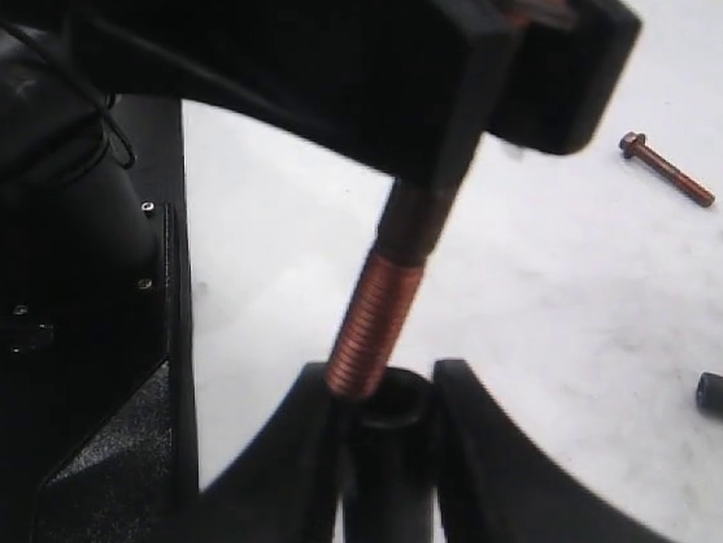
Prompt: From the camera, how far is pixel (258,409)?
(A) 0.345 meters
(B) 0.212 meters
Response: (A)

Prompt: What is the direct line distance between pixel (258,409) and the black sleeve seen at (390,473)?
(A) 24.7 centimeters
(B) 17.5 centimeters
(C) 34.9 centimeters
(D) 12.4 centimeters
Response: (A)

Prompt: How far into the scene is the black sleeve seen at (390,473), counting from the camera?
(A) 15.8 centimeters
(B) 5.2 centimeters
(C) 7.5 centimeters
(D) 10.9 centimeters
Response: (D)

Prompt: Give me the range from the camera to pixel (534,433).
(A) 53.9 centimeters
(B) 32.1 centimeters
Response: (B)

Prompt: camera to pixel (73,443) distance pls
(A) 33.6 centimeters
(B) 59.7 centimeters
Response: (A)

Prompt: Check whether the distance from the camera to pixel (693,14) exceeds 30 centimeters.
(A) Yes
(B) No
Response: (A)

